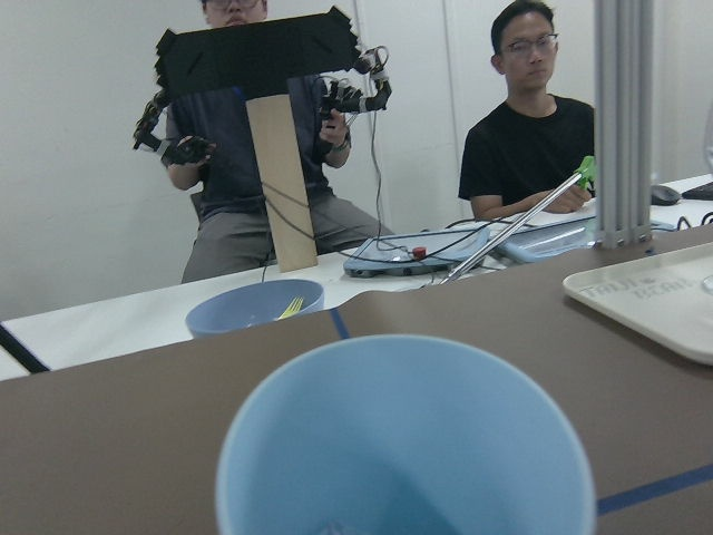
[request] The point at 213,62 or the point at 29,466: which one is nearer the camera? Answer in a sentence.
[reply] It's the point at 29,466.
[request] What depth would a depth sensor at the camera report for the point at 261,299 (cm)? Round it. Tell me briefly.
[reply] Looks like 81 centimetres.
[request] Could you estimate how far the point at 120,414 is from the camera (cm)? Round it. Answer in a sentence.
[reply] The camera is 47 centimetres from the point at 120,414.
[request] Could you estimate how much farther the point at 266,26 is from the camera than the point at 706,465 (cm)? Round it. Tell me briefly.
[reply] 78 centimetres behind.
